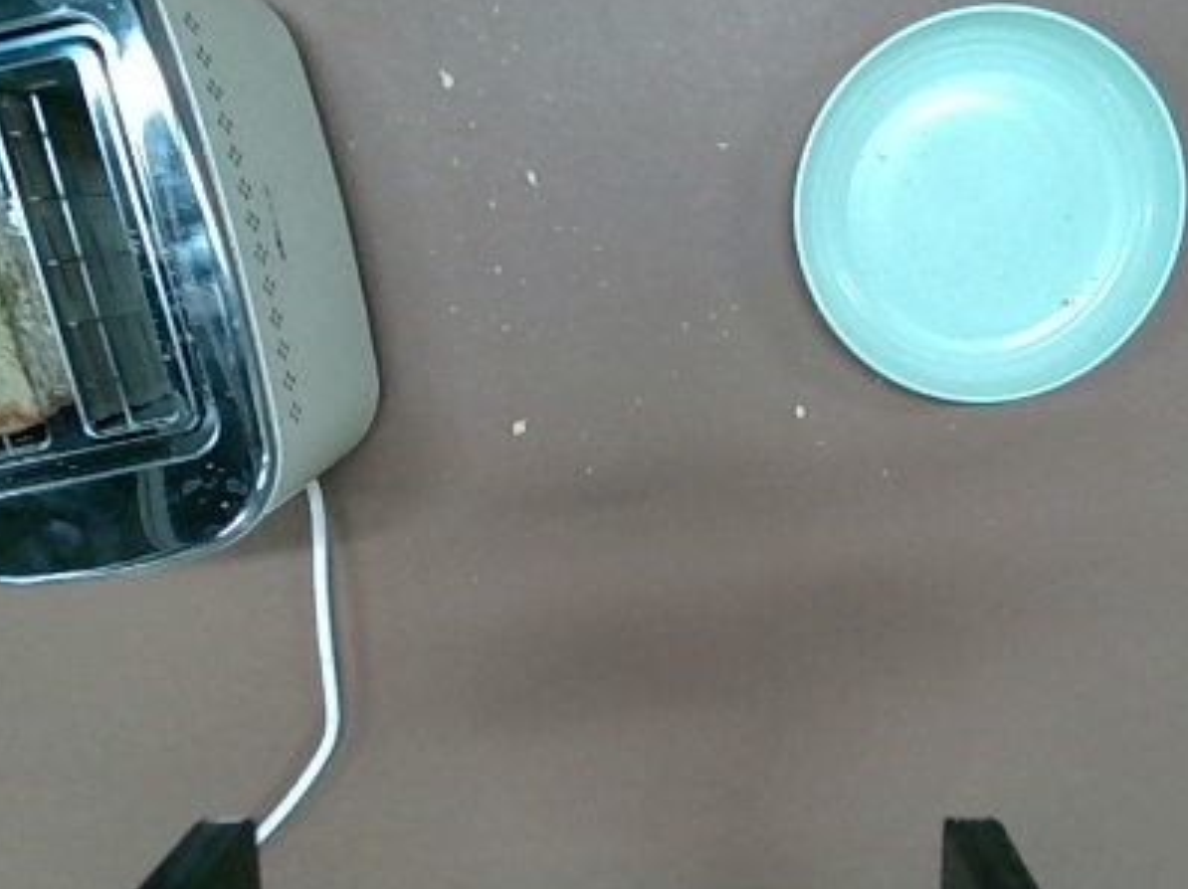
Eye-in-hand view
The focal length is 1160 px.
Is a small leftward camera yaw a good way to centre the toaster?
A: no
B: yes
B
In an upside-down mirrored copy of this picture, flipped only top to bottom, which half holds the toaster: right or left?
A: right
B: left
B
